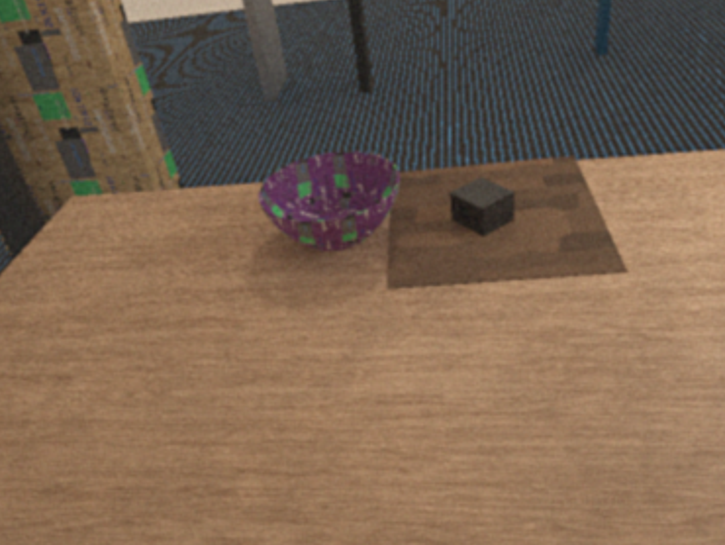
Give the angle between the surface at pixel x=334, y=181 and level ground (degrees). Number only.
58
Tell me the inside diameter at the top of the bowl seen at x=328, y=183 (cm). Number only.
19.7
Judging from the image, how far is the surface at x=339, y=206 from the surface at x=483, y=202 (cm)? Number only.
23.1
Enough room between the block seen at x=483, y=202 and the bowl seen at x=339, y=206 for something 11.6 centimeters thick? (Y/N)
N
